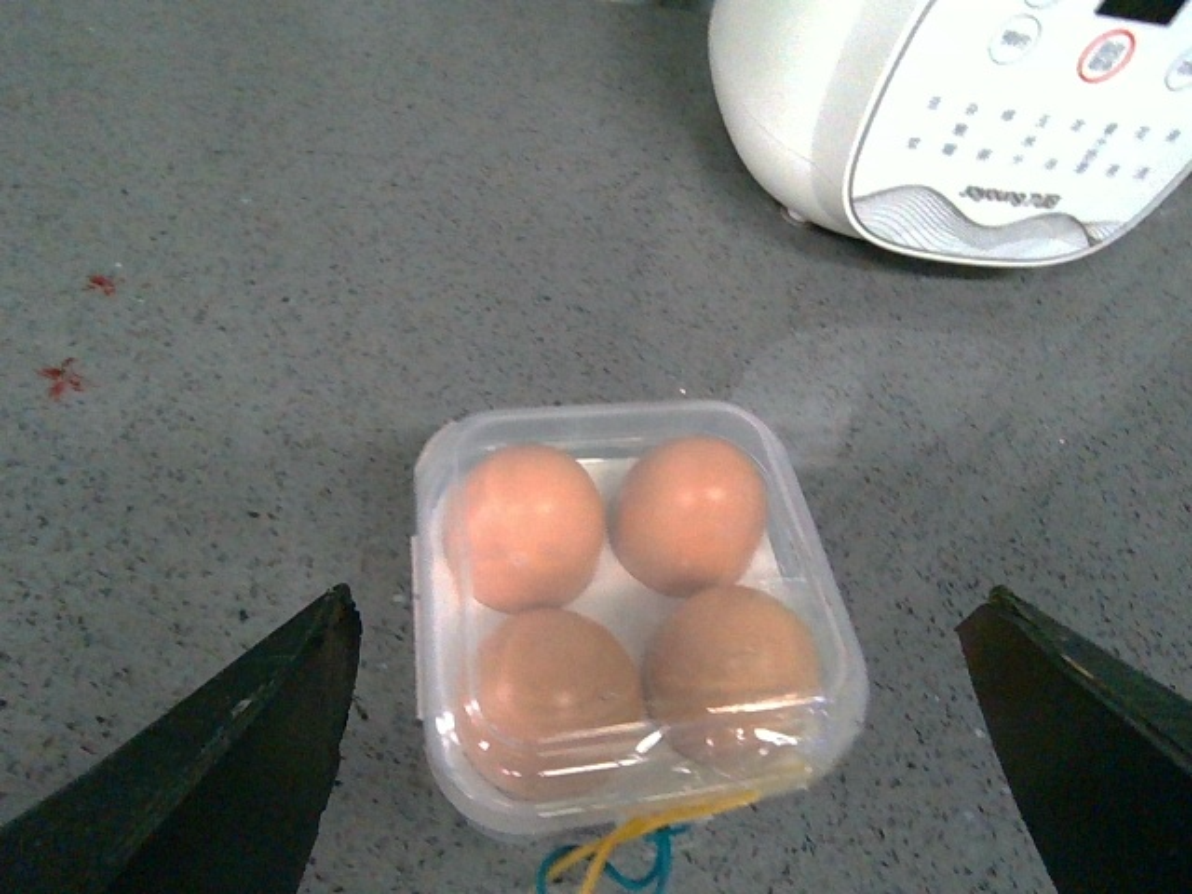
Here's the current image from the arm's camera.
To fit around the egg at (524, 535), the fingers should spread 1.5 in.
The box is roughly 3.8 in across.
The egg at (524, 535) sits 6.7 in from the camera.
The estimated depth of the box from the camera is 6.0 in.
